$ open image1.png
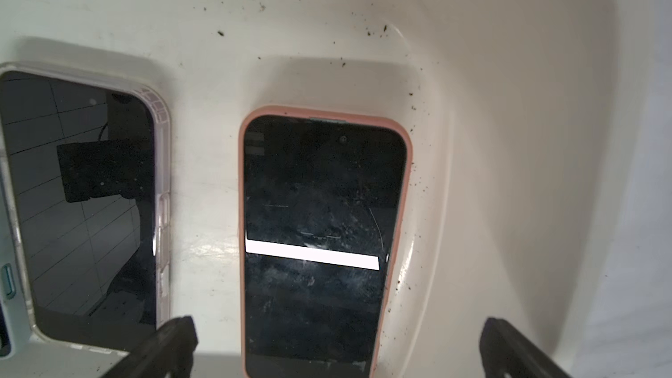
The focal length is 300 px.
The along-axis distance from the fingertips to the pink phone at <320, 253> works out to 5.1cm.
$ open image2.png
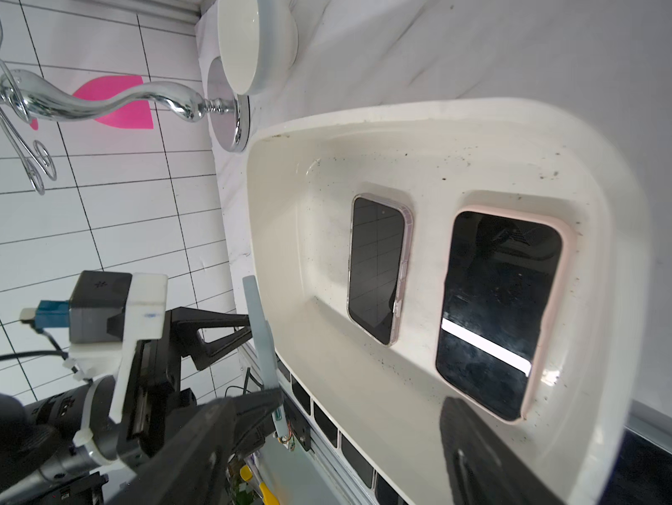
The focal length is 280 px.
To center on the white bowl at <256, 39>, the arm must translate left.
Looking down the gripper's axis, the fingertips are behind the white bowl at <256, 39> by 28.9cm.
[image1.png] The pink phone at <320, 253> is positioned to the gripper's left.
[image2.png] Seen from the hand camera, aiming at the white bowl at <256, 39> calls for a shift up.
